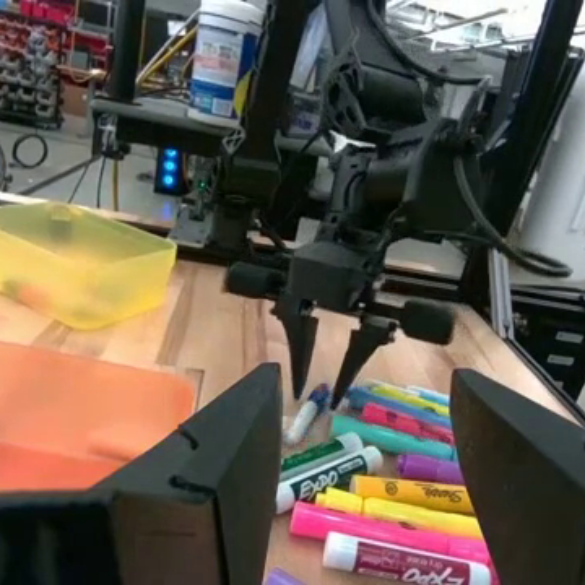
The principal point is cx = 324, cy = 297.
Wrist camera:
(1) Give me the position of the teal Sharpie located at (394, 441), taking the gripper's closed fingertip point as the reference, in cm along the camera axes (x right, y down, z forward).
Solution: (4.2, 8.9, 28.8)
